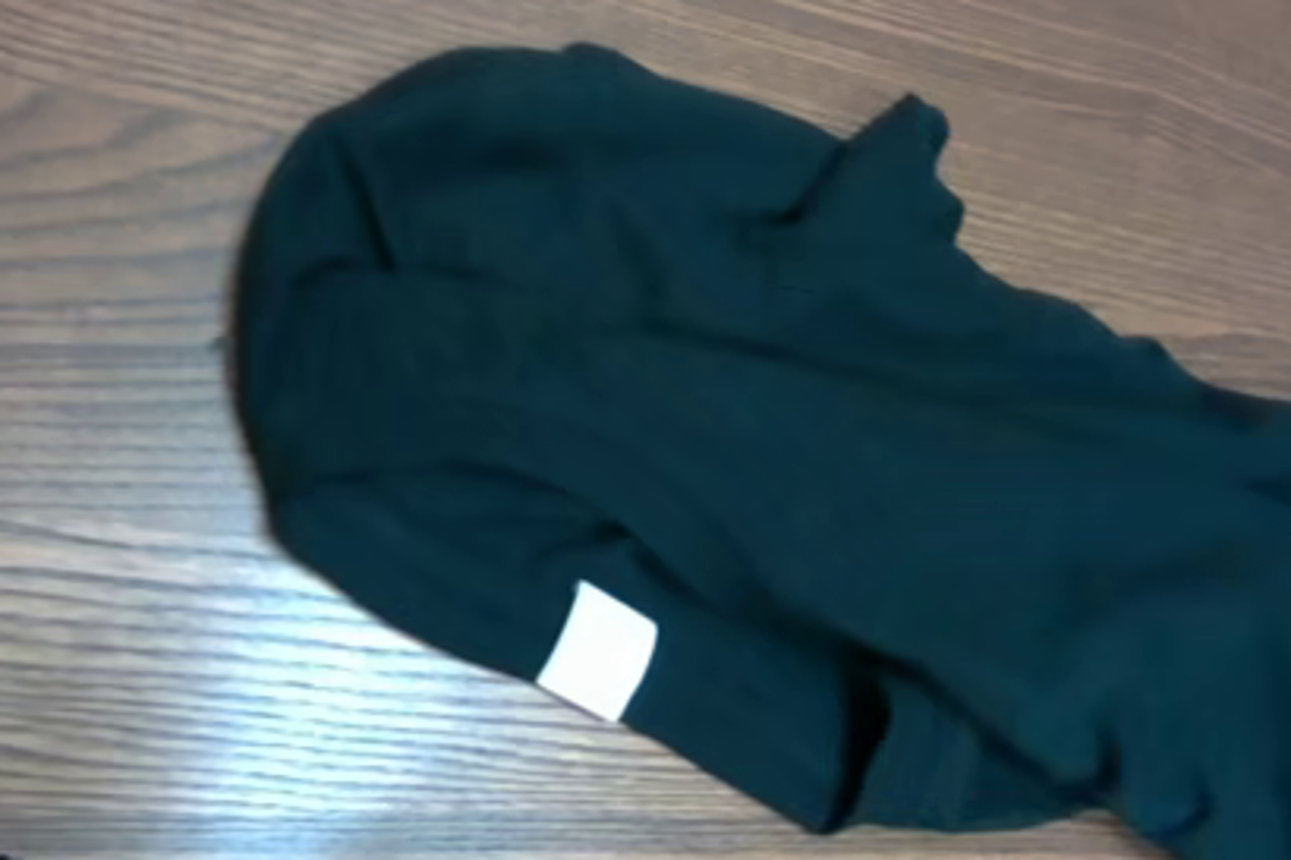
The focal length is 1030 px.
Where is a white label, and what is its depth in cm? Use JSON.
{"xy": [602, 650], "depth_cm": 29.8}
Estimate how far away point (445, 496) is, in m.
0.288
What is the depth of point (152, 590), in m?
0.261
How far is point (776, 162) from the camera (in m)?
0.343
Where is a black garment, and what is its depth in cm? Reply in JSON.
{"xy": [1043, 581], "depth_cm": 34.9}
